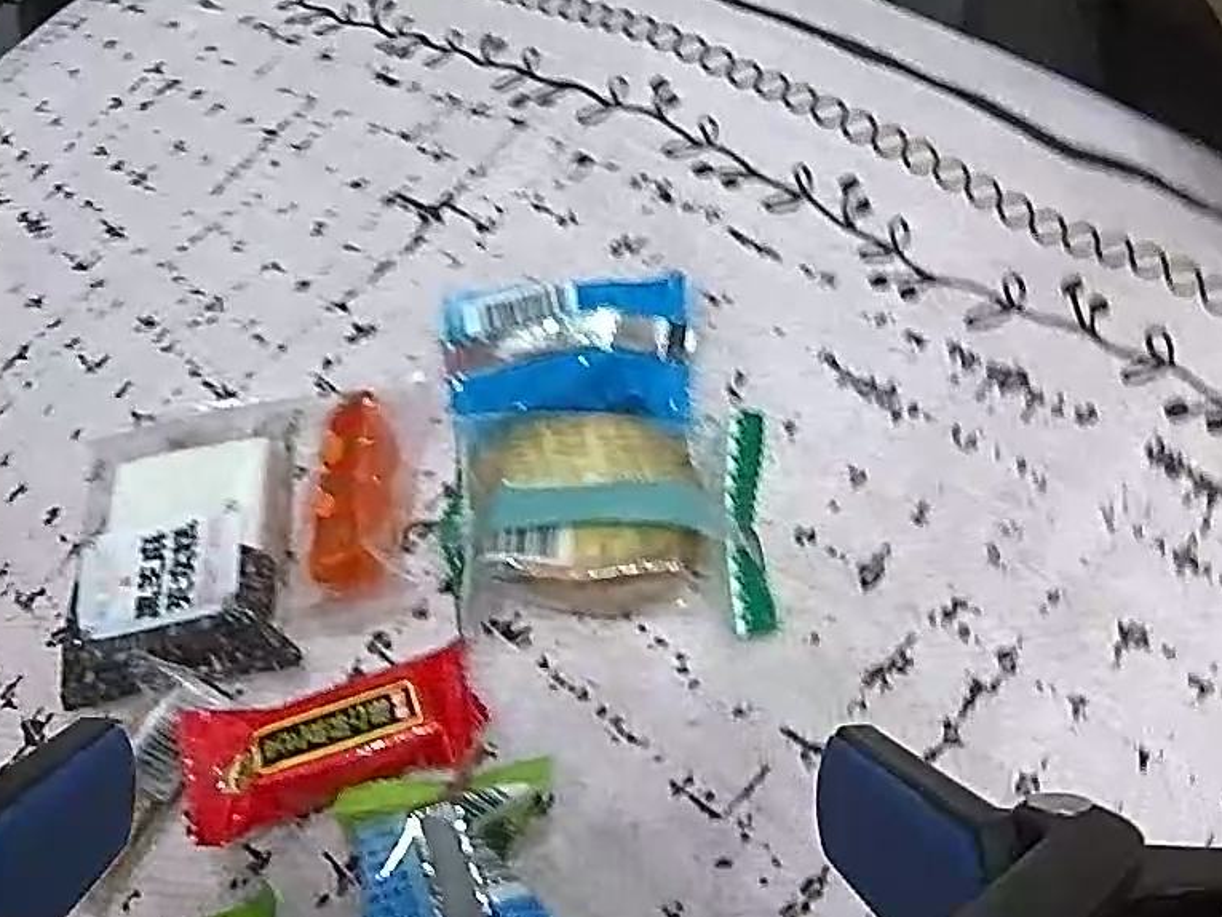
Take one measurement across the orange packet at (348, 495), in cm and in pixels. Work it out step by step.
Actual size ≈ 2.5 cm
Opposite edges: (307, 488), (408, 506)
Size in pixels = √((408 − 307)² + (506 − 488)²) = 103 px
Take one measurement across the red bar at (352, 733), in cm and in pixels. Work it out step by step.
Actual size ≈ 7.0 cm
Opposite edges: (181, 785), (478, 696)
Size in pixels = √((478 − 181)² + (785 − 696)²) = 310 px
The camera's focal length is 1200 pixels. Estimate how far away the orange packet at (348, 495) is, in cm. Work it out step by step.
Depth = focal length × actual size / size in pixels = 1200 × 2.5 / 103 = 29.1 cm
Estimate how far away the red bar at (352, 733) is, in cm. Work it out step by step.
Depth = focal length × actual size / size in pixels = 1200 × 7.0 / 310 = 27.1 cm
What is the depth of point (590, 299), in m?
0.30
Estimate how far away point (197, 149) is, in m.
0.44
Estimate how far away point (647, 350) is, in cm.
29.3
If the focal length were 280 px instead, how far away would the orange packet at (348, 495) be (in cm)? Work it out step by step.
Depth = focal length × actual size / size in pixels = 280 × 2.5 / 103 = 6.8 cm
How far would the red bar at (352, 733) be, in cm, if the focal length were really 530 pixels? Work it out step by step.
Depth = focal length × actual size / size in pixels = 530 × 7.0 / 310 = 12.0 cm
